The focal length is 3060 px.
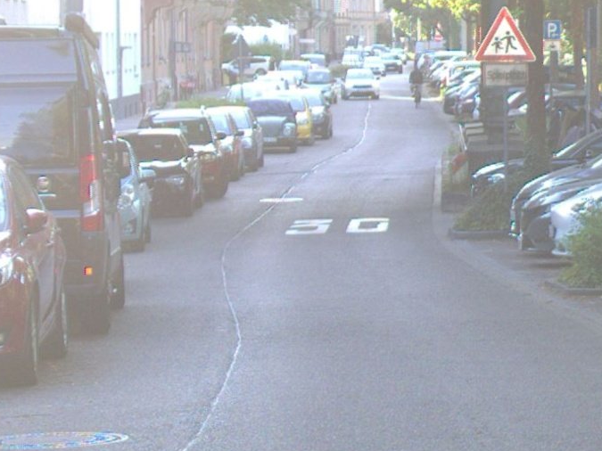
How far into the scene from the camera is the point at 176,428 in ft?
51.6

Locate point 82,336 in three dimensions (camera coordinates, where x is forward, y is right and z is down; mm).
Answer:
(21761, -1539, 780)

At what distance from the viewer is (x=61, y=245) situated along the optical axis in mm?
20105

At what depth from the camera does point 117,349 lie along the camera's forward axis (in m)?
23.3

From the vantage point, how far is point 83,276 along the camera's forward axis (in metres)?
21.3

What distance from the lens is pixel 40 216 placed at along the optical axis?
1982cm

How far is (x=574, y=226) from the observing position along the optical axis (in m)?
31.8

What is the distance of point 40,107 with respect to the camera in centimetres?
2396

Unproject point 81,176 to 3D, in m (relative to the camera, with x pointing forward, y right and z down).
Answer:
(23.92, -1.71, -0.37)

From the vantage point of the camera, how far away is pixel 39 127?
24.0 metres

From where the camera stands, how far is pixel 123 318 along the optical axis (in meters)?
24.6
